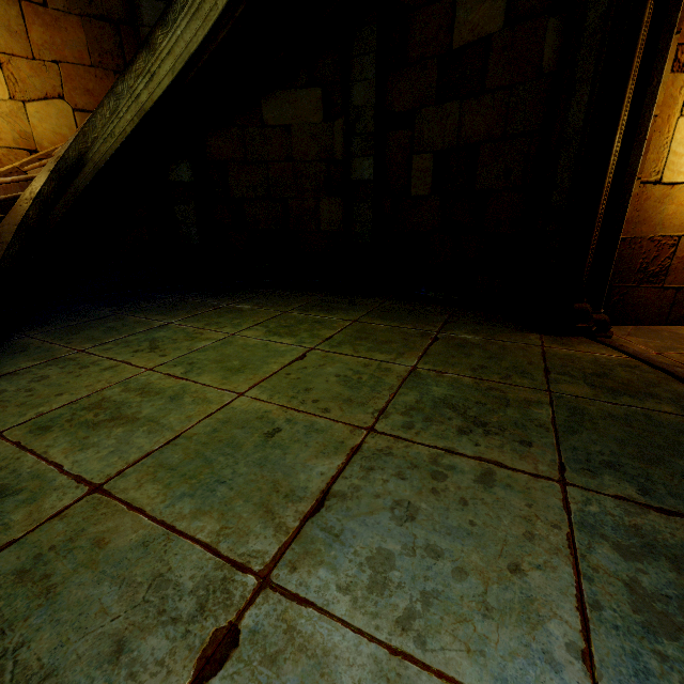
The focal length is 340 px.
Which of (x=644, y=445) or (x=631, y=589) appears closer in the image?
(x=631, y=589)

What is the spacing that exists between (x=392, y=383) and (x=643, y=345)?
3.16 metres

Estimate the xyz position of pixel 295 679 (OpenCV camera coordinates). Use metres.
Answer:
(-0.15, 1.06, 1.07)

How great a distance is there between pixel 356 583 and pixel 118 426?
193 cm

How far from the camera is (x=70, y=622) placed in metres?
1.23

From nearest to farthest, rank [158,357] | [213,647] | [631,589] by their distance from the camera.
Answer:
[213,647], [631,589], [158,357]

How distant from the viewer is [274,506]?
1.71 meters

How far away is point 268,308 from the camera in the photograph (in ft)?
17.5

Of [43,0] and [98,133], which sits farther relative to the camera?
[43,0]

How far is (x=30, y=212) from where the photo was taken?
10.8 feet

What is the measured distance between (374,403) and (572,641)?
1.65m

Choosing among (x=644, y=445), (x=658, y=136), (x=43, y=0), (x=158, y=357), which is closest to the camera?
(x=644, y=445)

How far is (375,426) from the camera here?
234 centimetres

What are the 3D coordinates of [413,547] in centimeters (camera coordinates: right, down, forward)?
(31, 90, 149)

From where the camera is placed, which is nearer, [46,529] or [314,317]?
[46,529]

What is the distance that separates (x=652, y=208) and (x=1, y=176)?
8.39 m

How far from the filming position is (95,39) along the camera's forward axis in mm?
5297

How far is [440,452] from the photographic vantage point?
2082 millimetres

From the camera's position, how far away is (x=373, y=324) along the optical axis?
14.8 ft

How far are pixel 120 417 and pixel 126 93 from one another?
351 centimetres

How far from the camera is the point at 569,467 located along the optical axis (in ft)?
6.40

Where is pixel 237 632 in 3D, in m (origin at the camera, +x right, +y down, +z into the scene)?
(-0.36, 1.01, 1.19)

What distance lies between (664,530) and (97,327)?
220 inches
